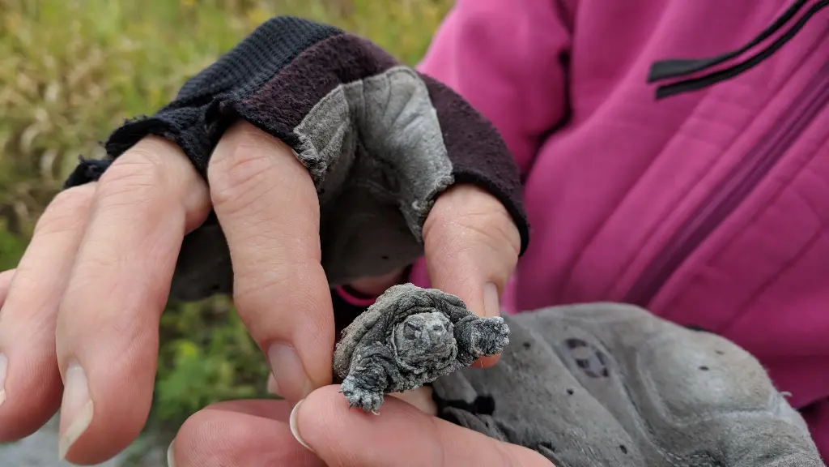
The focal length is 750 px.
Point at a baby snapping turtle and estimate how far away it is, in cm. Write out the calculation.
Pixel: (410, 343)
Endpoints: (334, 370), (498, 317)
Size in pixels = sqrt((498 - 334)^2 + (370 - 317)^2) = 172 px
Actual size: about 3.3 cm
Depth = focal length * actual size / size in pixels = 750 * 3.3 / 172 = 14.4 cm
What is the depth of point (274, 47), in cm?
17.9
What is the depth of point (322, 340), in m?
0.15
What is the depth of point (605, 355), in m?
0.19
